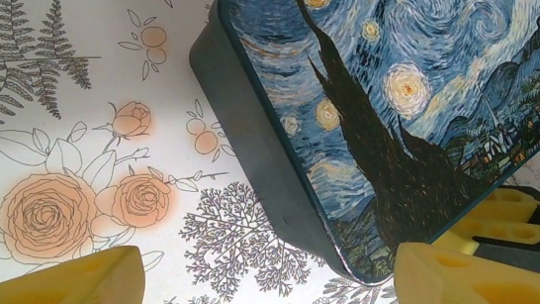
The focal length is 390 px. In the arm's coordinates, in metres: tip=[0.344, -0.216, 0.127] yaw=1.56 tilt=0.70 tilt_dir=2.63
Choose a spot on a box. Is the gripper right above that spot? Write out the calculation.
Box: at (408, 71)
Spot straight below the gripper: (187, 218)
Offset right in the image ~ 0.077 m
Offset up in the image ~ 0.063 m
Image right, in the arm's axes = (cos(yaw), sin(yaw)) = (cos(1.56), sin(1.56)) = (0.011, 1.000)
Image up, in the arm's axes = (-sin(yaw), cos(yaw)) = (-1.000, 0.011)
Move = offset right * image right + offset up * image up = 0.077 * (0.011, 1.000) + 0.063 * (-1.000, 0.011) = (-0.062, 0.078) m
Target = tip + move = (0.344, -0.216) + (-0.062, 0.078) = (0.282, -0.138) m
Length of the move = sqrt((-0.062)**2 + 0.078**2) = 0.100 m
Lined up (within 0.02 m)? 0.100 >= 0.02, so no
